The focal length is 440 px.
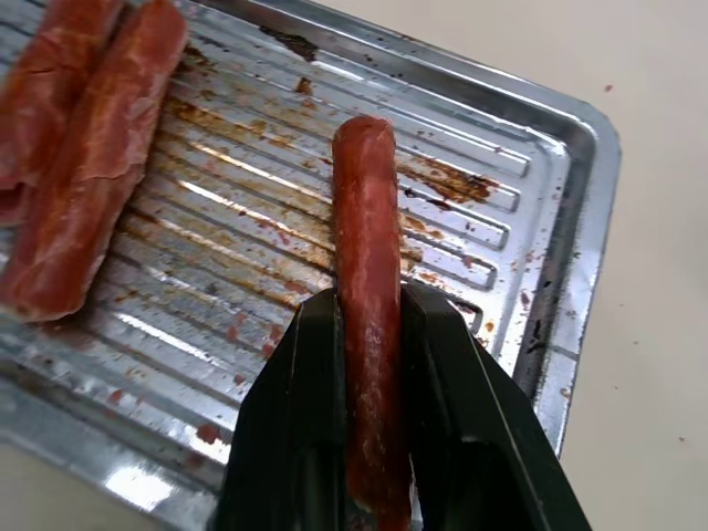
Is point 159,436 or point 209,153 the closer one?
point 159,436

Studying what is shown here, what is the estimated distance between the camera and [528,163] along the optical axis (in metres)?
0.14

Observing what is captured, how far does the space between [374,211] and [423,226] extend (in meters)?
0.03

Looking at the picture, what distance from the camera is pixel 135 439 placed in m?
0.10

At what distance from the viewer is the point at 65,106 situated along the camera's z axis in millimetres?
115

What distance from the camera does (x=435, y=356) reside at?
68mm

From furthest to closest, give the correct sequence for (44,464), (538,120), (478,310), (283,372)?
(538,120), (478,310), (44,464), (283,372)

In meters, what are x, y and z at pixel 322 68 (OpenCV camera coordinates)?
(-0.008, -0.066, 0.146)

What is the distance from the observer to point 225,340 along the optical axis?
108 mm

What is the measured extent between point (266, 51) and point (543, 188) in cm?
10.2

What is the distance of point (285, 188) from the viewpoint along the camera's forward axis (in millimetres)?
127

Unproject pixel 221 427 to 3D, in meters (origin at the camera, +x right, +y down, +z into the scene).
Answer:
(-0.028, 0.037, 0.099)

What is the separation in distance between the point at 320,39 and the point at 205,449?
13.1cm

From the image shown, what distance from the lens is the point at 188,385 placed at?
0.10m

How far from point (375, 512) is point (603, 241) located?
0.307 ft

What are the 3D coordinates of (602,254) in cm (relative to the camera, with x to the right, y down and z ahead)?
(7.0, -0.3, 11.7)

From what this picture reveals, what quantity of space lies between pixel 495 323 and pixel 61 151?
11.9cm

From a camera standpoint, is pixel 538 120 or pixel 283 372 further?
pixel 538 120

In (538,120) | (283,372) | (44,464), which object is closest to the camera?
(283,372)

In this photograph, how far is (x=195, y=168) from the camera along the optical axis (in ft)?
0.42

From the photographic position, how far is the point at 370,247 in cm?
9.2

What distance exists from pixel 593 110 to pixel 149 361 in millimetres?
151

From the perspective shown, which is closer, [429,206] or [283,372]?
[283,372]
